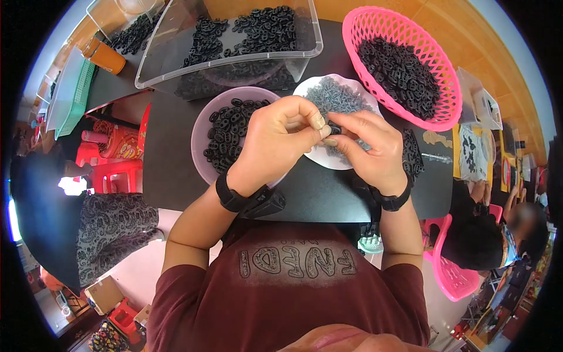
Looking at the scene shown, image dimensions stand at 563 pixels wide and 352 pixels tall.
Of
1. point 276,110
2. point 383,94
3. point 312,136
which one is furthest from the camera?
point 383,94

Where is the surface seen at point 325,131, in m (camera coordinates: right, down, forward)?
(0.048, -0.060, 0.207)

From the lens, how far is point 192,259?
0.837 ft

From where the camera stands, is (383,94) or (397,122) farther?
(397,122)

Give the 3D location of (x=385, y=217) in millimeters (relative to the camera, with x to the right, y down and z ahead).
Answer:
(182, 67, 285)

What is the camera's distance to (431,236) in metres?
0.672

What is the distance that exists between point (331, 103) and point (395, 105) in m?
0.120

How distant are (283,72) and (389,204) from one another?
28.2 cm

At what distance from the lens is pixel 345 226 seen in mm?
451

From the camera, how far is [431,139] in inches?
12.35

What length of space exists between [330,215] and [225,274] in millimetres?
213

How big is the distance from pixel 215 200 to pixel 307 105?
0.163m

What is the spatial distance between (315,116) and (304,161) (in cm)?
13.9

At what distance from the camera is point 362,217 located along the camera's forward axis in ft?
1.071

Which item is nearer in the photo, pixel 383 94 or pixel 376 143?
pixel 376 143

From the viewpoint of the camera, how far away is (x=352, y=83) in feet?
0.972

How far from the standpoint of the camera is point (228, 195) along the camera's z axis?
0.214 m

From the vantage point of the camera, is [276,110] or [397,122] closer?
[276,110]

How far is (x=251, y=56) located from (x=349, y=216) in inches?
12.32

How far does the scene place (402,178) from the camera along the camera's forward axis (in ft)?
0.677

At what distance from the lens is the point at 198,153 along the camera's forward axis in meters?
0.292

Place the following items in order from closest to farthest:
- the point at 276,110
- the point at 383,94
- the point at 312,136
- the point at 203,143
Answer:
the point at 276,110
the point at 312,136
the point at 383,94
the point at 203,143

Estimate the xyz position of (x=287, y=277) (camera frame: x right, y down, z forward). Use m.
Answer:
(0.002, 0.131, 0.219)
